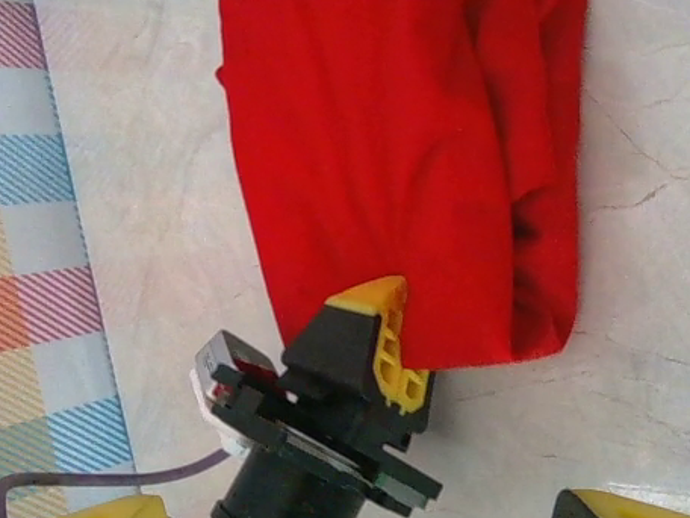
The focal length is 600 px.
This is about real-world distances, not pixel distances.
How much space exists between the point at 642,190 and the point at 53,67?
27.22 inches

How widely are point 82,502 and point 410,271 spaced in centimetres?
64.9

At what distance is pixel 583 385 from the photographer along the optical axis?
239 mm

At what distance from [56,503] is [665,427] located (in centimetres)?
70.7

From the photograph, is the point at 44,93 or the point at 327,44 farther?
the point at 44,93

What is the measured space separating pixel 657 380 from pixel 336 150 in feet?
0.61

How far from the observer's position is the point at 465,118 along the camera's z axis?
8.97 inches

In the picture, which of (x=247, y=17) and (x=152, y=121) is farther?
(x=152, y=121)

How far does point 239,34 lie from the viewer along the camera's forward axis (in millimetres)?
356

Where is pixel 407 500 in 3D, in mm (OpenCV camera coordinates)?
(28, 108, 258)

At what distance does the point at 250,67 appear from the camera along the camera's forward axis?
35.4 cm

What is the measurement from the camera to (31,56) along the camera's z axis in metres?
0.78

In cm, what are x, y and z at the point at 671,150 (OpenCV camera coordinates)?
(11.1, -3.7, 20.4)

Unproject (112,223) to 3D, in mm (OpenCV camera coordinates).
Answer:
(-246, -37, 635)

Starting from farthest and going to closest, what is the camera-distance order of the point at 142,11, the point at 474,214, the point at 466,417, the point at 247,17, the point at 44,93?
1. the point at 44,93
2. the point at 142,11
3. the point at 247,17
4. the point at 466,417
5. the point at 474,214

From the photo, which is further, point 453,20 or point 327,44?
point 327,44

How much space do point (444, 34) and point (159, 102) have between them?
0.33m

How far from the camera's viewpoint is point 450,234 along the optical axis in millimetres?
229

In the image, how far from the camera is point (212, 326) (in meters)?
0.49

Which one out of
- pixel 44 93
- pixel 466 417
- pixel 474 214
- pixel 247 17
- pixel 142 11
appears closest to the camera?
pixel 474 214

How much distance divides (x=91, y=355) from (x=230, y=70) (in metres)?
0.52

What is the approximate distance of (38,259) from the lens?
73.6cm

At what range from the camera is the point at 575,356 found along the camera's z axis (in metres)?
0.24
